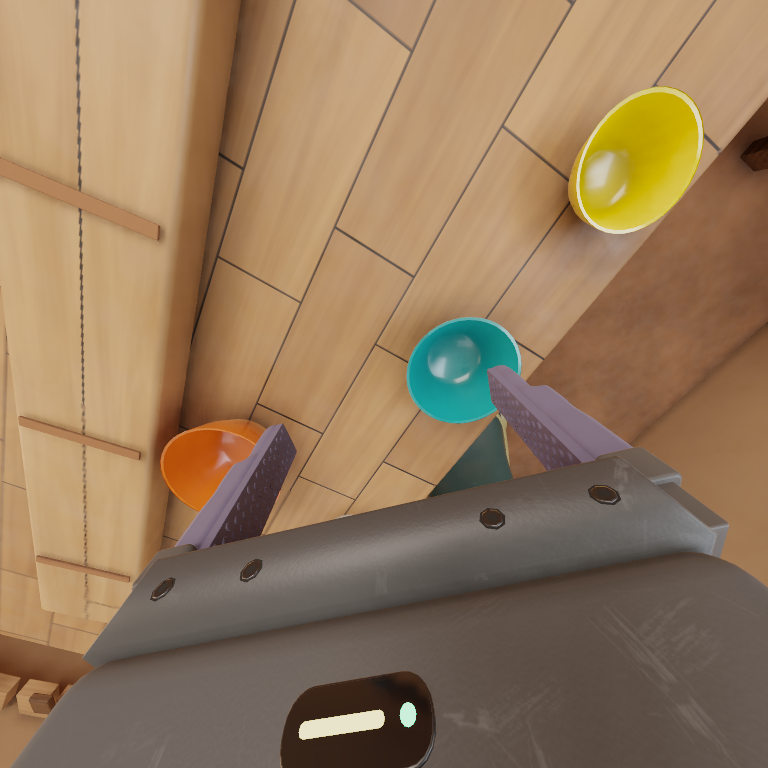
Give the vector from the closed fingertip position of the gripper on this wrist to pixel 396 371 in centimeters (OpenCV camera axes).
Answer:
(1.3, -3.0, 17.7)

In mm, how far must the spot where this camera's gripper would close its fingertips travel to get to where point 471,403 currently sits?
180

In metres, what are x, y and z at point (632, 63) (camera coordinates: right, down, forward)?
(0.197, -0.253, 0.222)

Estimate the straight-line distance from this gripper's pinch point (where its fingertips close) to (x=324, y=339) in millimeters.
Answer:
187

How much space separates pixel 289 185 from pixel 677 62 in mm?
328

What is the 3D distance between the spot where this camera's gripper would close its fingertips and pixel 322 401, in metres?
0.208

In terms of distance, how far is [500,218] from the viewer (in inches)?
10.45

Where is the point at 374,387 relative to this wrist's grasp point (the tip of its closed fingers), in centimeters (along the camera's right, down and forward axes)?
(-1.3, -1.1, 18.6)

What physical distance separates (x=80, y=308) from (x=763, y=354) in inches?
74.76

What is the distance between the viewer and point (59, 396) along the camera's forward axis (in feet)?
0.942

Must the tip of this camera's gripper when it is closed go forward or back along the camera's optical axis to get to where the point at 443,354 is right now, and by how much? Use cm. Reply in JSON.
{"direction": "forward", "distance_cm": 16.6}

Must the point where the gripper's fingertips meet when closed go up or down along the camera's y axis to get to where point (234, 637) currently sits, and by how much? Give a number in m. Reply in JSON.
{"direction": "down", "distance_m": 0.029}

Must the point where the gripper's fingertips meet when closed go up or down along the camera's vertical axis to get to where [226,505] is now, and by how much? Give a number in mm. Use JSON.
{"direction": "down", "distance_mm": 29}

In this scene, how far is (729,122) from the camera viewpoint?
237mm

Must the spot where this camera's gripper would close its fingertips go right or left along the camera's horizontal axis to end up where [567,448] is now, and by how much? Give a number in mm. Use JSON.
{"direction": "right", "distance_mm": 52}

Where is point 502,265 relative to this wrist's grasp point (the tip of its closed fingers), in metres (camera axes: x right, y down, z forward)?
(0.118, -0.135, 0.130)

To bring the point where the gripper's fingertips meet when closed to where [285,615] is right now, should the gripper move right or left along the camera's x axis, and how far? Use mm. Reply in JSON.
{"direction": "left", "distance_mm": 18}

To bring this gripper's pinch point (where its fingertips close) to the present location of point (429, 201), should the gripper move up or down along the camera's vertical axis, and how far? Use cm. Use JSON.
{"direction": "up", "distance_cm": 18.4}

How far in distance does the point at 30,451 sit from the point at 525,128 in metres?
0.599

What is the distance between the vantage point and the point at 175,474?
32.1 centimetres
